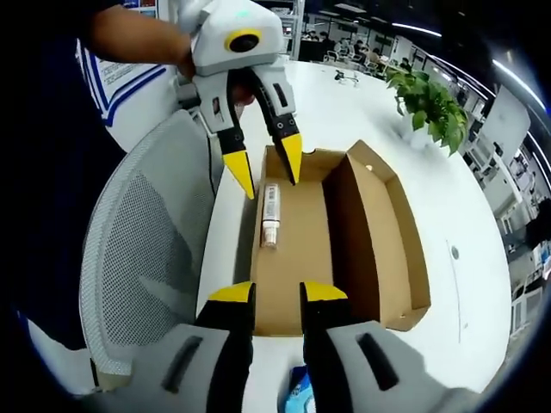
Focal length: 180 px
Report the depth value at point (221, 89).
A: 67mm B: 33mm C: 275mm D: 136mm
D
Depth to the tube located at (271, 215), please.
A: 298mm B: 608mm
A
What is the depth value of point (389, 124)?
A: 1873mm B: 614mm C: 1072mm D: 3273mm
B
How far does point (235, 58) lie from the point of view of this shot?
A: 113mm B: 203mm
A
